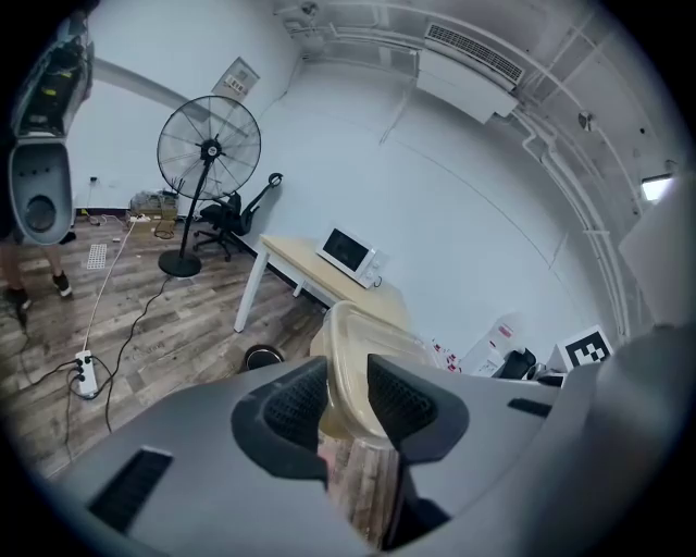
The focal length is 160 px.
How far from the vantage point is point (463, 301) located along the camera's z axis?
1.736 meters

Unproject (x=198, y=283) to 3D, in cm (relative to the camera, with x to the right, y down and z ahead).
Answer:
(-137.1, 6.4, 120.4)

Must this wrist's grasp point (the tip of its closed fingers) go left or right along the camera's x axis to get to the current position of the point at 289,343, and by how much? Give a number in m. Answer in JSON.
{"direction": "left", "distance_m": 0.517}

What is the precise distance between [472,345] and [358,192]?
95.38 inches

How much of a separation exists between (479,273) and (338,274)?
5.613 feet

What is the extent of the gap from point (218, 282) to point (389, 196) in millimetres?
2026

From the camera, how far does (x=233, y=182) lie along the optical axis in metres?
1.129

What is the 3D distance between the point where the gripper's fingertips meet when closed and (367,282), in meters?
0.943

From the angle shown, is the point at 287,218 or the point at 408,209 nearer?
the point at 408,209

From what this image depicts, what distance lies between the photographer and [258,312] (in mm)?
1407

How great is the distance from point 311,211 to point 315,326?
4.484 feet

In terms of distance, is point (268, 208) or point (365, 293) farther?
point (268, 208)

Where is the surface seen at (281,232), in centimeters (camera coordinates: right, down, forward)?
(-89.7, -58.8, 206.5)

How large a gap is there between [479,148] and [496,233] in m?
1.056

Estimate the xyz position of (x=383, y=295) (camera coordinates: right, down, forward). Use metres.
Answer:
(0.259, 0.142, 1.216)

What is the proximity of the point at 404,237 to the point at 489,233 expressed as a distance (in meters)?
1.050

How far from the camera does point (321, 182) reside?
6.047 feet

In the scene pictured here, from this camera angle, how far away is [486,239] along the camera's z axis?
1.571m

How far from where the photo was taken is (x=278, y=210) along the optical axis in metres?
2.015

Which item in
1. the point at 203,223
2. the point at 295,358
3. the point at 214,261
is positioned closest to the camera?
the point at 295,358

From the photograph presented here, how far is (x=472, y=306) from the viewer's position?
5.648 feet

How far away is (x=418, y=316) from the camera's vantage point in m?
1.869

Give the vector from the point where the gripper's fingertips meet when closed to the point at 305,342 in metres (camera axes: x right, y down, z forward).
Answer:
(-0.413, 0.557, 1.337)

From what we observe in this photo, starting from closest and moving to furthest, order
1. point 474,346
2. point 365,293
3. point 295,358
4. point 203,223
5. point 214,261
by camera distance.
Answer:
point 365,293 < point 295,358 < point 214,261 < point 474,346 < point 203,223

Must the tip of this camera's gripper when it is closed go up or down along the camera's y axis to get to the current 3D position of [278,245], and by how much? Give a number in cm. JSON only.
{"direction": "up", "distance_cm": 22.8}

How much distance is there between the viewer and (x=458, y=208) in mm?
1586

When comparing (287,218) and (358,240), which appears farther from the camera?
(287,218)
